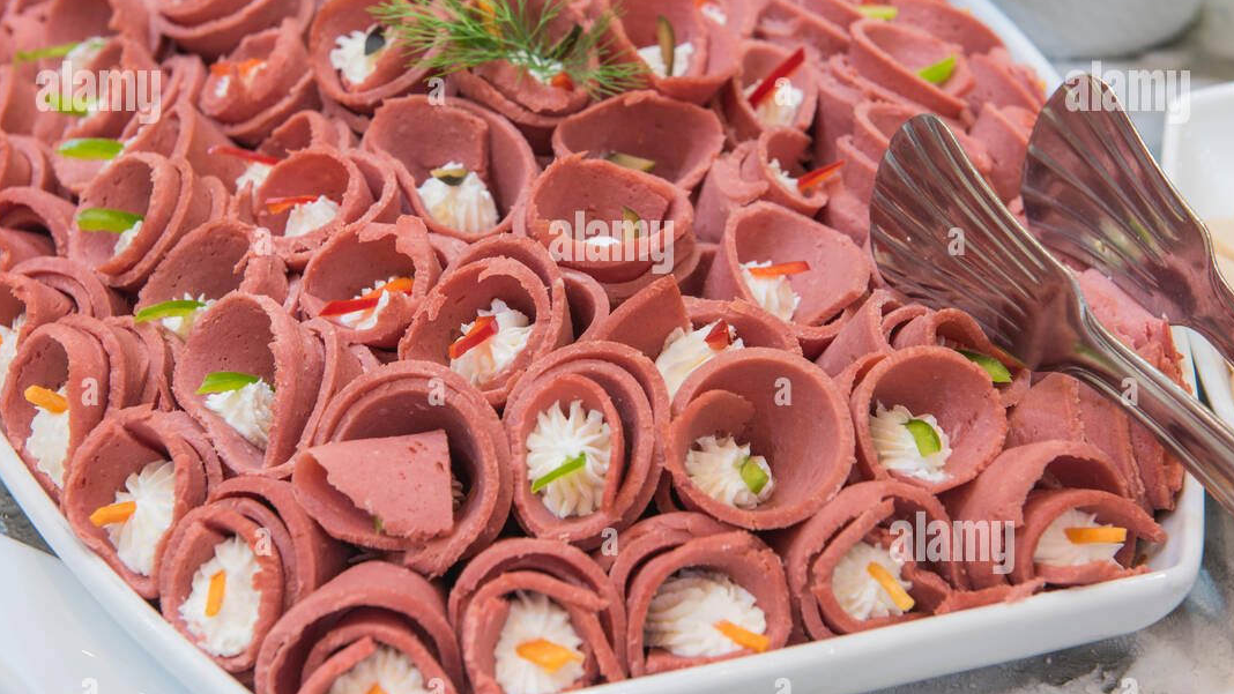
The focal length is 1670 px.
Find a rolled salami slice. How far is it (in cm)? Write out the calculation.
Position in the image: (417, 425)
Endpoints: (317, 424), (507, 509)
Span in pixels = sqrt((507 - 317)**2 + (509 - 424)**2) = 208 px
Real span ~ 6.1 cm
Depth = focal length * real span / span in pixels = 1670 * 6.1 / 208 = 49.0 cm
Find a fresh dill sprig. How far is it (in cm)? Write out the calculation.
Position in the image: (502, 31)
Endpoints: (381, 4), (646, 67)
Span in pixels = sqrt((646 - 381)**2 + (67 - 4)**2) = 272 px
Real span ~ 9.7 cm
Depth = focal length * real span / span in pixels = 1670 * 9.7 / 272 = 59.6 cm
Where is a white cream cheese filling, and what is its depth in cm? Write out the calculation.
Position in the image: (700, 613)
Endpoints: (642, 622), (760, 607)
Span in pixels = sqrt((760 - 642)**2 + (622 - 607)**2) = 119 px
Real span ~ 3.4 cm
Depth = focal length * real span / span in pixels = 1670 * 3.4 / 119 = 47.7 cm
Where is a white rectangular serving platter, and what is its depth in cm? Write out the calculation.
Position in the image: (671, 687)
Endpoints: (41, 534), (1176, 606)
Span in pixels = sqrt((1176 - 41)**2 + (606 - 534)**2) = 1137 px
Real span ~ 31.6 cm
Depth = focal length * real span / span in pixels = 1670 * 31.6 / 1137 = 46.4 cm
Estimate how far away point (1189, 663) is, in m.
0.514
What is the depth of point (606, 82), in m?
0.595
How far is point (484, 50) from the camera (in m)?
0.591
